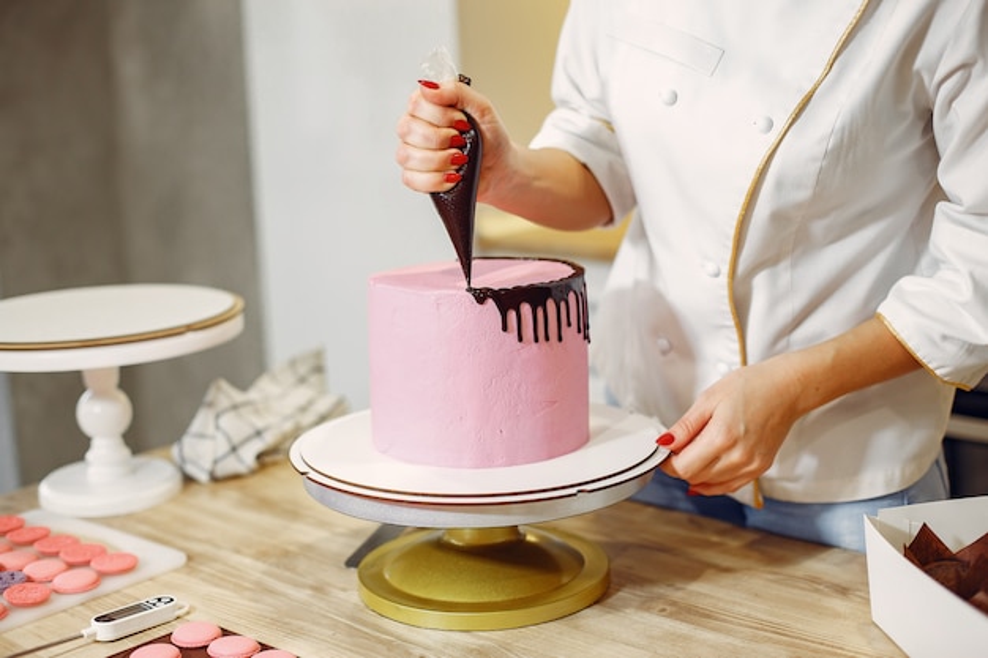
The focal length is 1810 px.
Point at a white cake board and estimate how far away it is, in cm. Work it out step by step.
Location: (475, 489)
Edge pixels: (305, 480), (655, 467)
Size in pixels = sqrt((655 - 305)^2 + (480 - 467)^2) = 350 px
True size ≈ 28.0 cm
Depth = focal length * true size / size in pixels = 1810 * 28.0 / 350 = 144.8 cm
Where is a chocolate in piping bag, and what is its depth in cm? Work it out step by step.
Location: (466, 188)
Edge pixels: (441, 46), (469, 286)
Size in pixels = sqrt((469 - 441)^2 + (286 - 46)^2) = 242 px
True size ≈ 20.1 cm
Depth = focal length * true size / size in pixels = 1810 * 20.1 / 242 = 150.3 cm
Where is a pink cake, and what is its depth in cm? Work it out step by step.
Location: (479, 362)
Edge pixels: (371, 381), (586, 344)
Size in pixels = sqrt((586 - 371)^2 + (381 - 344)^2) = 218 px
True size ≈ 17.8 cm
Depth = focal length * true size / size in pixels = 1810 * 17.8 / 218 = 147.8 cm
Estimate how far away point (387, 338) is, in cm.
149.1
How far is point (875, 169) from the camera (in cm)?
156.5
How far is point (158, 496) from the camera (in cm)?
181.0
